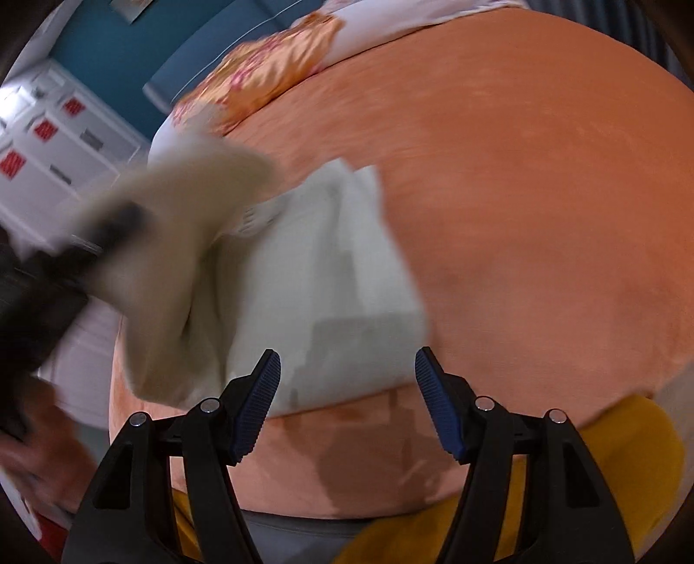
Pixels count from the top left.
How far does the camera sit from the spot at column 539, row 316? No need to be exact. Maybe 0.14 m.
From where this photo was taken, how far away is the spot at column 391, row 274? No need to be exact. It's roughly 0.19 m from the lens.
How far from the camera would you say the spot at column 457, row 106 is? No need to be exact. Maybe 0.27 m.
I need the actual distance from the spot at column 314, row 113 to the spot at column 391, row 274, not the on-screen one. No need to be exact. Roughly 0.45 m in a straight line.
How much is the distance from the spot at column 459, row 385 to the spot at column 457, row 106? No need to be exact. It comes to 0.34 m.
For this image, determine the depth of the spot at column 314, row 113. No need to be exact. Maybe 0.47 m.
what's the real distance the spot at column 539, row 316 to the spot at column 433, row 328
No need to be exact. 0.07 m
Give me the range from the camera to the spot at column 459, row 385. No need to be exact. 0.08 m.
